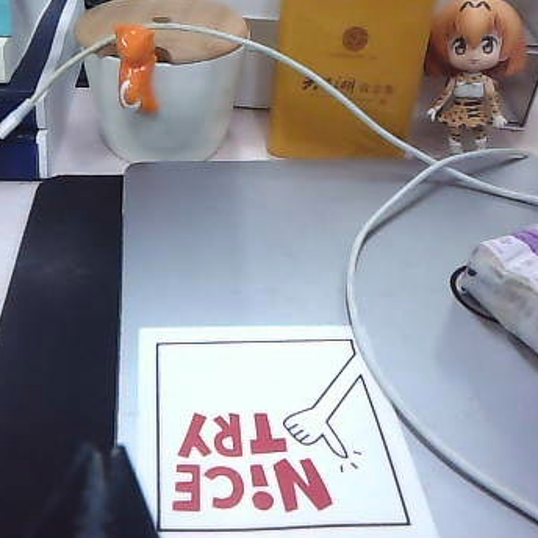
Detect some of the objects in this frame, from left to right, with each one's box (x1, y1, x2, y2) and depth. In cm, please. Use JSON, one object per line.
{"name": "white cup", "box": [84, 47, 242, 163], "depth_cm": 41.5}
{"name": "orange cat figurine", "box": [116, 23, 160, 113], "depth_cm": 37.1}

